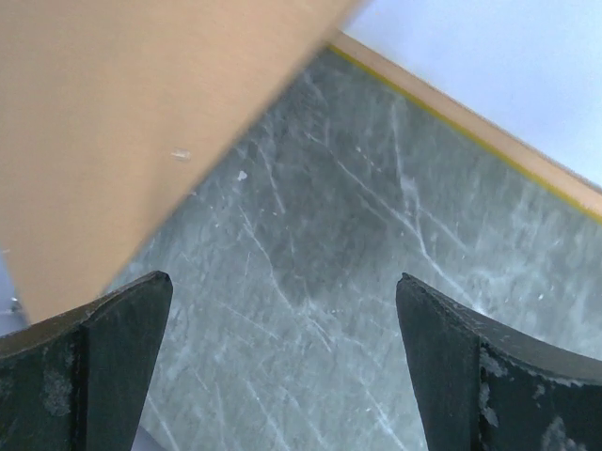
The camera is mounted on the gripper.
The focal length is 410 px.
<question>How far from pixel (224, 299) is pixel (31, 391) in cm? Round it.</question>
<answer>approximately 39cm</answer>
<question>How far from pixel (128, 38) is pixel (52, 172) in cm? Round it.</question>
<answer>approximately 7cm</answer>
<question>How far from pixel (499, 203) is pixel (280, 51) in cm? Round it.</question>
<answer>approximately 29cm</answer>
